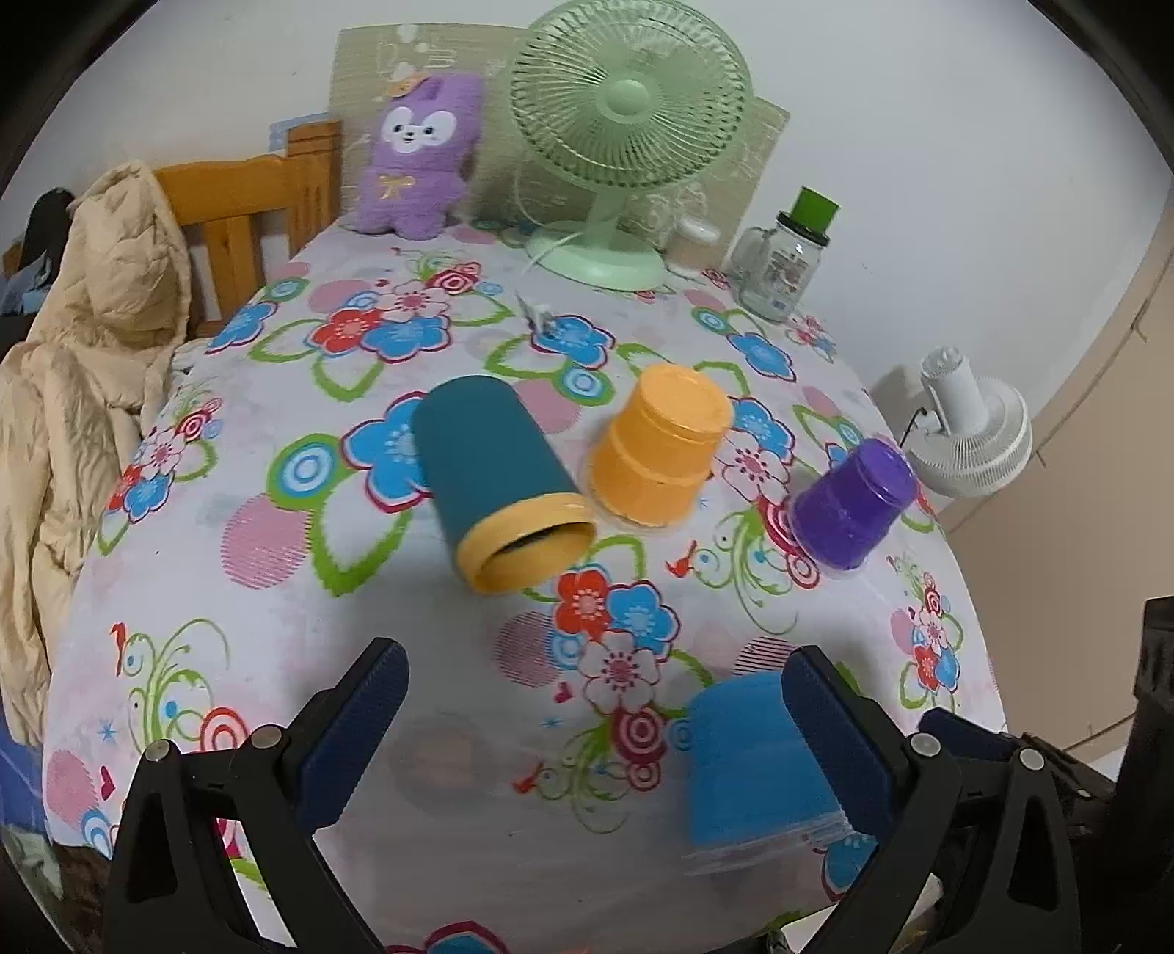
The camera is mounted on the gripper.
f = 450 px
Query: In the real world, how long is the orange cup seen at <650, 465>? In centimeters, please. A rough figure will do. Digits only.
Result: 9
Query: Across, is the orange cup seen at <650, 465> bigger than 2 cm?
Result: Yes
Query: In three-dimensional space, how far apart are the orange cup seen at <650, 465> and the purple cup seen at <850, 508>? In centimeters, please. A rough figure will do. Digits only.
Result: 14
